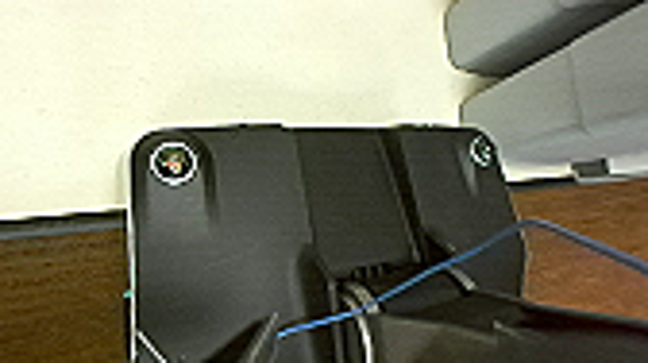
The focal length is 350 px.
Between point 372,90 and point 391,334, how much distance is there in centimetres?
71.3

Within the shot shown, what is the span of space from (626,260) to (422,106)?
0.789 meters

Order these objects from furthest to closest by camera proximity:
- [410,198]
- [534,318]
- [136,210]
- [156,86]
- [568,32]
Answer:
[568,32]
[156,86]
[410,198]
[136,210]
[534,318]

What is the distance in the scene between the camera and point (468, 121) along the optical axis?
98.5cm

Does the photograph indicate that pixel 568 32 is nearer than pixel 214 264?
No

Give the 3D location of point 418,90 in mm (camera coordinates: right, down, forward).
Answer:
(274, -264, 1014)

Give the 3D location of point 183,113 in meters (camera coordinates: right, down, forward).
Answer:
(-0.295, -0.143, 0.734)

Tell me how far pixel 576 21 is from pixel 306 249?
0.849 meters

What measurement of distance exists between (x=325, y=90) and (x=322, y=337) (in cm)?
62.9

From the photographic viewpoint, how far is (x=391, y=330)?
368mm

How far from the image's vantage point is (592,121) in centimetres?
68.5

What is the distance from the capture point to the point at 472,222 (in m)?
0.613

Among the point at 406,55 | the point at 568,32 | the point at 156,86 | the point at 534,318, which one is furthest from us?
the point at 406,55

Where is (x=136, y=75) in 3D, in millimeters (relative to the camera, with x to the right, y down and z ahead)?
(-379, -217, 711)

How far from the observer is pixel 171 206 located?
0.436 meters

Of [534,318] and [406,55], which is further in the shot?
[406,55]

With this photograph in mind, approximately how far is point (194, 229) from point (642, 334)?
429 mm

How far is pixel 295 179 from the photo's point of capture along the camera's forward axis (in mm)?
504

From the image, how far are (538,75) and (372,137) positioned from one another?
1.476 feet

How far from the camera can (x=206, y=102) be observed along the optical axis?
760 millimetres

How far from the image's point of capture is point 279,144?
0.511 metres

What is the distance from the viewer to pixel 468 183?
2.086 ft

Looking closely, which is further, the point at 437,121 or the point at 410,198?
the point at 437,121
